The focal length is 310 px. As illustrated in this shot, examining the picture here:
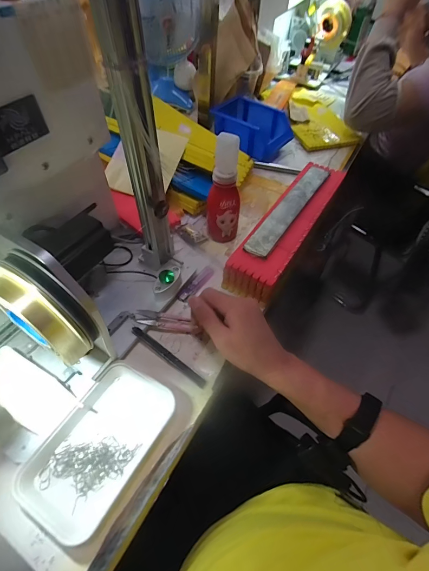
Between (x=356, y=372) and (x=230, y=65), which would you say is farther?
(x=356, y=372)

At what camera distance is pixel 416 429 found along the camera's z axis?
1.212 feet

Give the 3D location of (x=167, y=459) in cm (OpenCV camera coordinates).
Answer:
(-5.5, 20.5, 36.5)

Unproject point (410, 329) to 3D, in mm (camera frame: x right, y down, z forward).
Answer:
(878, 197, 1385)

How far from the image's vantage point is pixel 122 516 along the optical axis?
33.0cm

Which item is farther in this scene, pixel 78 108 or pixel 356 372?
pixel 356 372

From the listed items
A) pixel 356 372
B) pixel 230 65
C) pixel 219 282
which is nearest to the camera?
pixel 219 282

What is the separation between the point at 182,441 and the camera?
0.38m

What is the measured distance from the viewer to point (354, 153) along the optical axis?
0.77 m

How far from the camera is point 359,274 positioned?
49.71 inches

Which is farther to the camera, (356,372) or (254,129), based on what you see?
(356,372)

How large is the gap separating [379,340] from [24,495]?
1.42 metres

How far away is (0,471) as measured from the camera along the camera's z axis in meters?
0.35

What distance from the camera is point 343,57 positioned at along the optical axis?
111.4 cm

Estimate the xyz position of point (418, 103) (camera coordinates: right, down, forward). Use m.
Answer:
(0.478, -0.428, 0.725)

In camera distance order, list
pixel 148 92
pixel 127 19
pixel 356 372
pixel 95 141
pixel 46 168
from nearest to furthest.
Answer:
pixel 127 19
pixel 148 92
pixel 46 168
pixel 95 141
pixel 356 372

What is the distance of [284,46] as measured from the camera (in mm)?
935

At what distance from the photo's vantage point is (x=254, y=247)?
483mm

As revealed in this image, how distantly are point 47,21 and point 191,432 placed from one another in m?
0.47

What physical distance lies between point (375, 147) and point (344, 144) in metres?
0.23

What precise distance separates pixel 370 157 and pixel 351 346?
0.81m

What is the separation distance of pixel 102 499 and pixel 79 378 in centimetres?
13.8

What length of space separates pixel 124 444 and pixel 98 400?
2.58 inches
